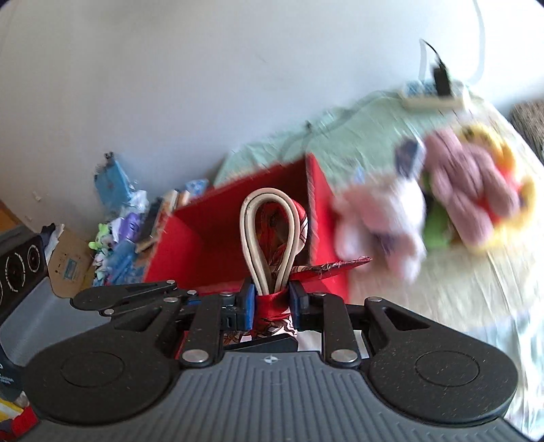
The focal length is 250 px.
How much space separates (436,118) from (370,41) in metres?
0.23

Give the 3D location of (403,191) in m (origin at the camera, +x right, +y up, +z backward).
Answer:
(0.134, 0.028, -0.234)

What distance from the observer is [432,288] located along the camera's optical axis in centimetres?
25.5

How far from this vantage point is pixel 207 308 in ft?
0.26

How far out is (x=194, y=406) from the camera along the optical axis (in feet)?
0.13

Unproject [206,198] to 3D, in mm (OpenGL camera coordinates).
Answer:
(-100, 32, -372)

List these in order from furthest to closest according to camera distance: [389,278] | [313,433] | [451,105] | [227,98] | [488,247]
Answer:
[227,98], [451,105], [389,278], [488,247], [313,433]

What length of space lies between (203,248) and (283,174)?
217 mm

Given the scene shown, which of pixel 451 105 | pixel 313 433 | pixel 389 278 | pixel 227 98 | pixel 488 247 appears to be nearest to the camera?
pixel 313 433

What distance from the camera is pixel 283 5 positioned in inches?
15.61

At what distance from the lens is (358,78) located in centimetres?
51.8

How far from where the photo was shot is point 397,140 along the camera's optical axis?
1.385ft

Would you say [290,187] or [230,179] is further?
[230,179]

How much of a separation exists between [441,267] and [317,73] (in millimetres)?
498

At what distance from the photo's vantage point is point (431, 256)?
0.912 feet

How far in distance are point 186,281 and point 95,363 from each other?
1.229ft

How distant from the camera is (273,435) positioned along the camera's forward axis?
0.03 m

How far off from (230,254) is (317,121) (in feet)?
1.34

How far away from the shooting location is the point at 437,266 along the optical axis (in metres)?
0.27

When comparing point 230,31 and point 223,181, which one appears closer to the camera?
point 230,31

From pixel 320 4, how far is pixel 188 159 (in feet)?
1.99

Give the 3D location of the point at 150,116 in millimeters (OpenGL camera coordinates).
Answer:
(-365, 310, -649)

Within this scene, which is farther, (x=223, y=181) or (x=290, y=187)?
(x=223, y=181)
